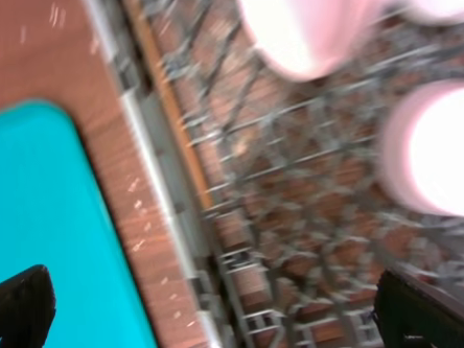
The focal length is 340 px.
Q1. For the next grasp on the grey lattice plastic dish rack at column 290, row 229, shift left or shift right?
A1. right

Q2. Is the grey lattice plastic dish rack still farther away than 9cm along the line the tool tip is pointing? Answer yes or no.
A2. yes

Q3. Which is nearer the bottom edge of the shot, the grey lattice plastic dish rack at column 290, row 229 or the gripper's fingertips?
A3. the gripper's fingertips

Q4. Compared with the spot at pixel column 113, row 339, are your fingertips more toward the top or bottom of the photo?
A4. top

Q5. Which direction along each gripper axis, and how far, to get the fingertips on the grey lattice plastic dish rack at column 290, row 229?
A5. 7.7cm to the right, then 13.8cm down, then 21.7cm forward

